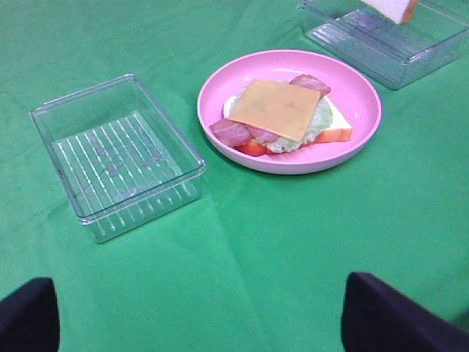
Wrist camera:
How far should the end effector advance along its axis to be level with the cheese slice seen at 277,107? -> The approach-axis offset between the TCP and the cheese slice seen at 277,107 is 15.7 inches.
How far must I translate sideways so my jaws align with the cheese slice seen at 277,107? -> The TCP must translate sideways to align with the cheese slice seen at 277,107, by 3.8 inches right.
